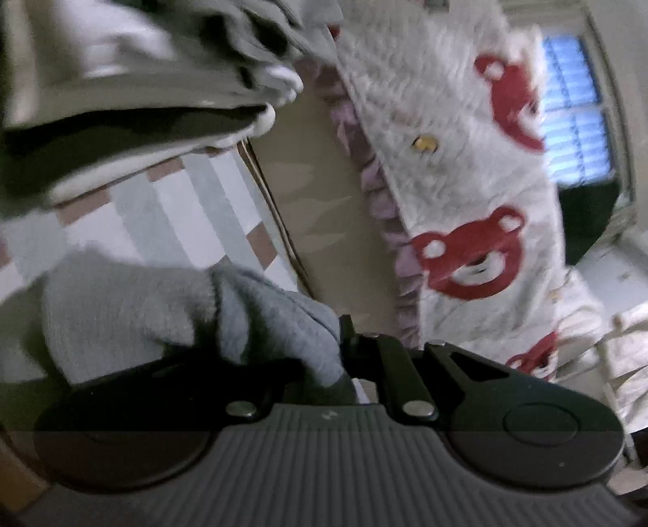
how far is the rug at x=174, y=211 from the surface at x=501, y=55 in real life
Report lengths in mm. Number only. 613
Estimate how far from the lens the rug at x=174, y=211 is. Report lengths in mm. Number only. 342
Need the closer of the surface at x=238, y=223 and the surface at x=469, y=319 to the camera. surface at x=238, y=223
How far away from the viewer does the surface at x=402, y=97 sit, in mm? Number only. 448
